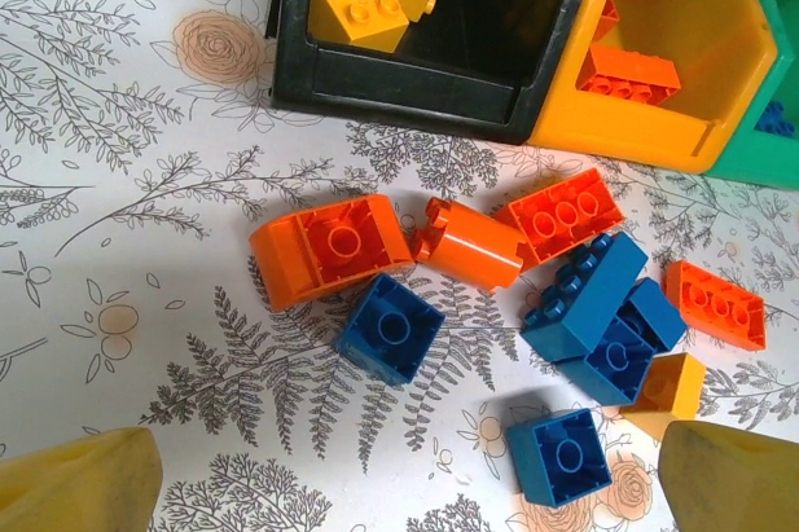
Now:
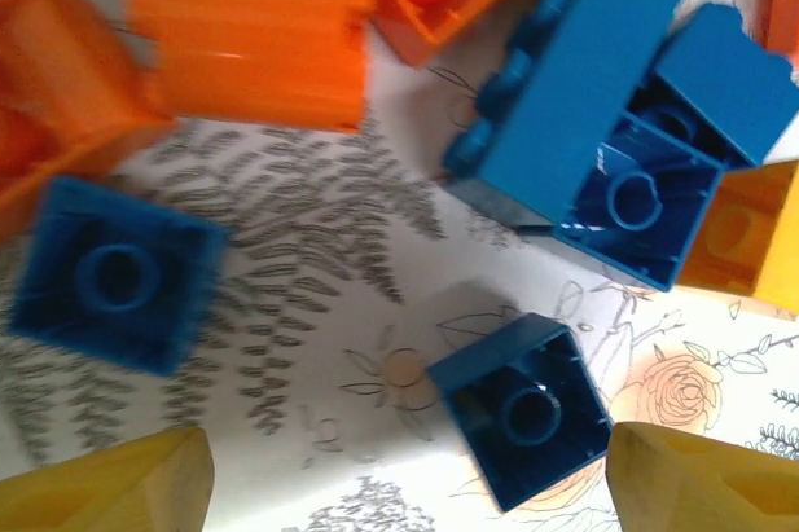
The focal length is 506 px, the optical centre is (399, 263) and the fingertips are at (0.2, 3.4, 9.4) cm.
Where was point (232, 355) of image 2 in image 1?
[404, 396]
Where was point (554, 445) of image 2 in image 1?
[578, 476]
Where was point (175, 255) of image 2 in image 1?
[417, 325]
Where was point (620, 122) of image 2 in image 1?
[613, 319]
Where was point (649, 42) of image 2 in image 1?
[627, 286]
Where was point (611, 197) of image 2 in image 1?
[607, 352]
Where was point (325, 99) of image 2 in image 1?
[498, 273]
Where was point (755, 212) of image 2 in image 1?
[667, 378]
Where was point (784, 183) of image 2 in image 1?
[680, 362]
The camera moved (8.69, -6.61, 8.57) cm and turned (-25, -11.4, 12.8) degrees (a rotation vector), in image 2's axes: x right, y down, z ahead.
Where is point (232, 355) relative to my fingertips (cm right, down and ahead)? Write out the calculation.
In image 1: (404, 396)
Lens distortion: small
Without the rotation = (404, 396) rotated by (25, 11.4, -12.8) degrees = (511, 157)
Shift in x = 511 - 232 = 279 px
Pixels from centre = 511 - 399 = 112 px
Depth = (focal length · move right - pixels from centre · move ahead) / shift = (506 · 8.69 - 112 · 8.57) / 279 = (4397.14 - 959.84) / 279 = 3437.3 / 279 = 12.3 cm
Right of the camera = (x - centre x) · depth / focal length = (232 - 399) · 12.3 / 506 = -4.1 cm
Down from the camera = (y - centre y) · depth / focal length = (355 - 263) · 12.3 / 506 = 2.2 cm
From the fingertips = (right, down, depth) - fingertips = (-4.1, 2.2, 12.3) - (0.2, 3.4, 9.4) = (-4.3, -1.2, 2.9) cm
If I closed now, would that point be between the fingertips? no
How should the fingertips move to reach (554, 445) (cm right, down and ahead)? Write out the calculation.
In image 1: (578, 476)
Lens distortion: small
Without the rotation = (578, 476) rotated by (25, 11.4, -12.8) degrees = (706, 197)
Shift in y = 197 - 445 = -248 px
Pixels from centre = 197 - 263 = -66 px
Depth = (focal length · move down - pixels from centre · move ahead) / shift = (506 · (-6.61) - (-66) · 8.57) / (-248) = (-3344.66 - (-565.62)) / (-248) = -2779.04 / (-248) = 11.2 cm
Right of the camera = (x - centre x) · depth / focal length = (554 - 399) · 11.2 / 506 = 3.4 cm
Down from the camera = (y - centre y) · depth / focal length = (445 - 263) · 11.2 / 506 = 4.0 cm
From the fingertips = (right, down, depth) - fingertips = (3.4, 4.0, 11.2) - (0.2, 3.4, 9.4) = (3.2, 0.6, 1.8) cm
If I closed now, would that point be between the fingertips? maybe
